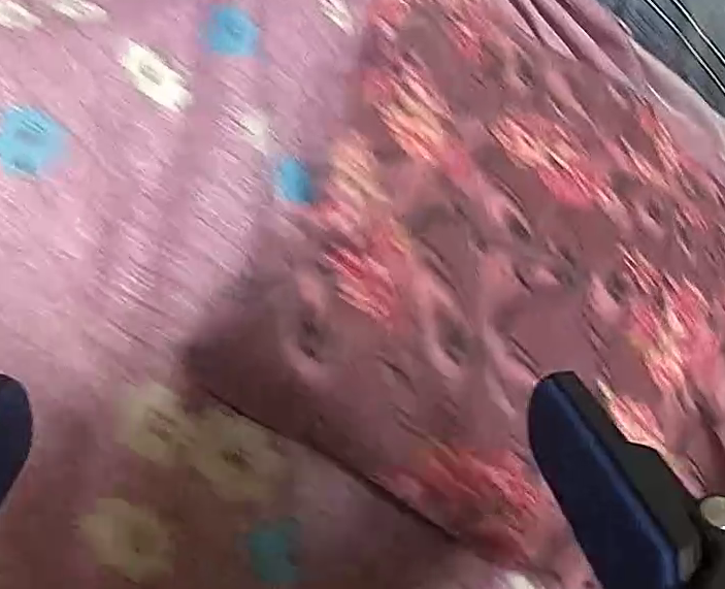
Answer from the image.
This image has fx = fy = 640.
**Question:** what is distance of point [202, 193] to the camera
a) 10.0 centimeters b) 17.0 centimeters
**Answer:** b) 17.0 centimeters

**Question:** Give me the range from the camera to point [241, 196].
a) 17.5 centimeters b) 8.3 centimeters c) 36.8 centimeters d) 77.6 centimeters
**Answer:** a) 17.5 centimeters

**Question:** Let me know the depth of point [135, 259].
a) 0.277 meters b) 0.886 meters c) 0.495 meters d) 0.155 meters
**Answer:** d) 0.155 meters

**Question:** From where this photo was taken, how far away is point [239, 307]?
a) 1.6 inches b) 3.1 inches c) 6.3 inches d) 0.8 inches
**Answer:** c) 6.3 inches

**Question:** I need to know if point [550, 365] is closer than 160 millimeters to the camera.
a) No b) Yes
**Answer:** a) No

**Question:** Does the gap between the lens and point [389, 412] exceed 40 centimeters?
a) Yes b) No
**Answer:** b) No

